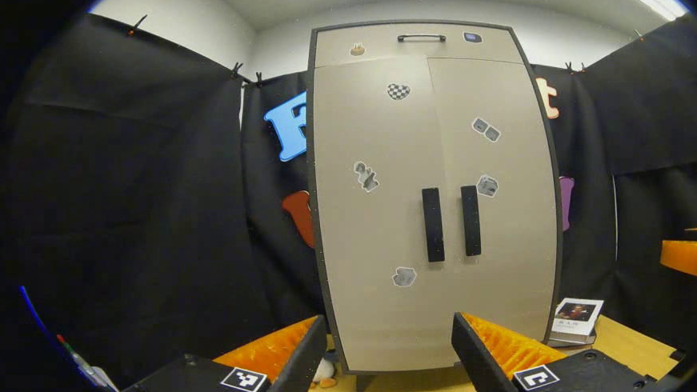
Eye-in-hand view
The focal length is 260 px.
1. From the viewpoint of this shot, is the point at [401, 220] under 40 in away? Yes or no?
yes
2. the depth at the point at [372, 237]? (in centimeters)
~44.8 cm
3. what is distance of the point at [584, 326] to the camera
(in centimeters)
~34.7 cm
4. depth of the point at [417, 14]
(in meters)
~1.312 m
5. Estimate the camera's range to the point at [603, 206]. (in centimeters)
~73.7 cm
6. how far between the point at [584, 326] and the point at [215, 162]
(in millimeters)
~1327 mm
